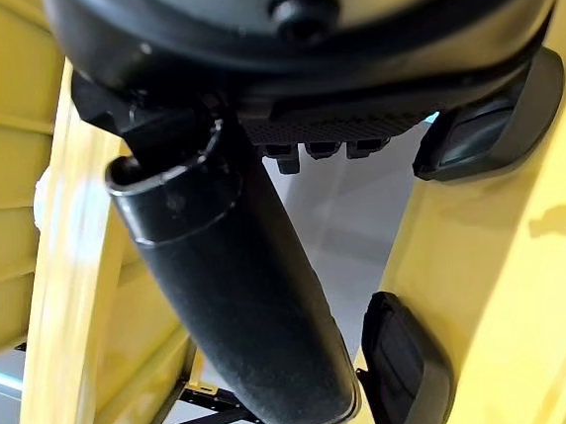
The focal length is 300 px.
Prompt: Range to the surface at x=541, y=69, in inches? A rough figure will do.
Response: 12 in

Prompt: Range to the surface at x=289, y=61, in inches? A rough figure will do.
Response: 2 in

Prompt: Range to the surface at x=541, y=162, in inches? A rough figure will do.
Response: 12 in

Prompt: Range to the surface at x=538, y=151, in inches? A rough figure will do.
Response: 12 in

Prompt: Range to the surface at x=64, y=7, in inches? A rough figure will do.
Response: 2 in

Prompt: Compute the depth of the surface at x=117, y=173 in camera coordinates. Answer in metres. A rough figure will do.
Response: 0.06 m

